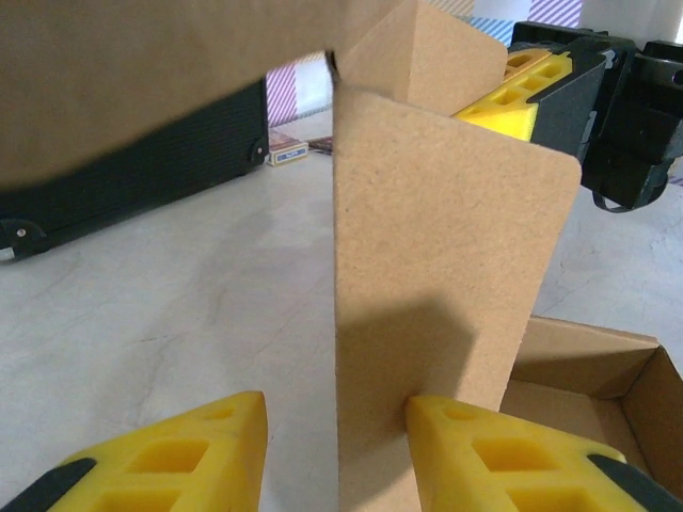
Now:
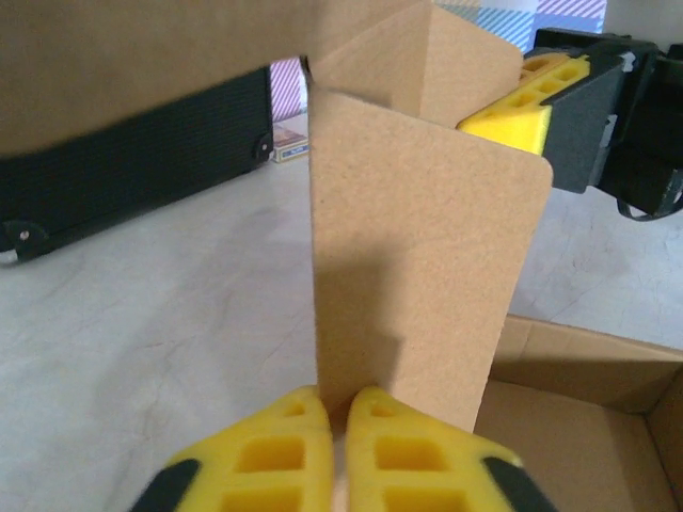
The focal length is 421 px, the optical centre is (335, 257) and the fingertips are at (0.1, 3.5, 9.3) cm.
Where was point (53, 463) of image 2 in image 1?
[46, 452]
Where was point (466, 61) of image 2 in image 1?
[453, 57]
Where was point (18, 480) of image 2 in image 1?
[12, 467]
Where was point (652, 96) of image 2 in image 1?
[629, 93]
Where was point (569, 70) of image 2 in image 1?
[552, 67]
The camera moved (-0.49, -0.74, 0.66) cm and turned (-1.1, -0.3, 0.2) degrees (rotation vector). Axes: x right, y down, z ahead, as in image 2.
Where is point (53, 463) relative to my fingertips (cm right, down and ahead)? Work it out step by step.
Same point in image 1: (46, 452)
Lens distortion: small
Without the rotation = (46, 452) rotated by (1.1, 0.3, -0.2) degrees = (52, 443)
Shift in y = 443 − 463 = -20 px
Pixels from centre = 443 − 257 = 186 px
Depth = (focal length × move down − pixels from centre × move ahead) ÷ shift = (421 × (-0.74) − 186 × 0.66) ÷ (-20) = (-311.54 − 122.76) ÷ (-20) = -434.3 ÷ (-20) = 21.7 cm
Right of the camera ≈ -14.7 cm
Down from the camera ≈ 10.8 cm
From the fingertips = (right, down, depth) − fingertips = (-14.7, 10.8, 21.7) − (0.1, 3.5, 9.3) = (-14.8, 7.3, 12.4) cm
If I closed now, would that point be between the fingertips? no
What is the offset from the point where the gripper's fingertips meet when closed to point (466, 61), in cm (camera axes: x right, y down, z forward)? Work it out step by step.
Same point in image 1: (453, 57)
Lens distortion: small, but the shift is too small to rely on once the turn is undone
Estimated depth ≈ 17.2 cm
Right of the camera = (x − centre x) × depth ÷ focal length = (466 − 335) × 17.2 ÷ 421 = 5.4 cm
Down from the camera = (y − centre y) × depth ÷ focal length = (61 − 257) × 17.2 ÷ 421 = -8.0 cm
From the fingertips = (right, down, depth) − fingertips = (5.4, -8.0, 17.2) − (0.1, 3.5, 9.3) = (5.3, -11.5, 7.9) cm
If I closed now, would that point be between the fingertips? no
